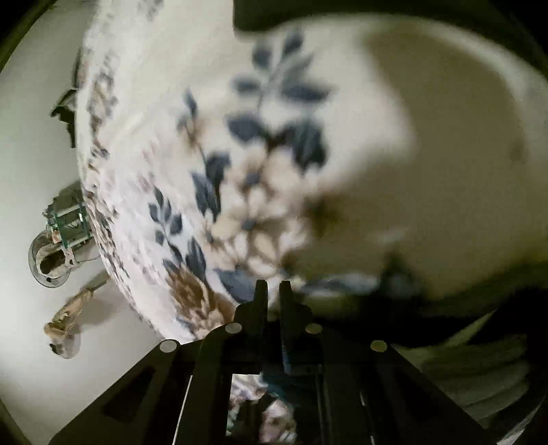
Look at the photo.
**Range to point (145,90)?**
About 9.7cm.

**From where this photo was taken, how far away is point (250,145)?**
About 7.8cm.

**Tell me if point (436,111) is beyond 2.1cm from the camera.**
Yes.

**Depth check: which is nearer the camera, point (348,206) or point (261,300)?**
Point (348,206).

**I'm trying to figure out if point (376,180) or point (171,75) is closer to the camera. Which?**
Point (376,180).

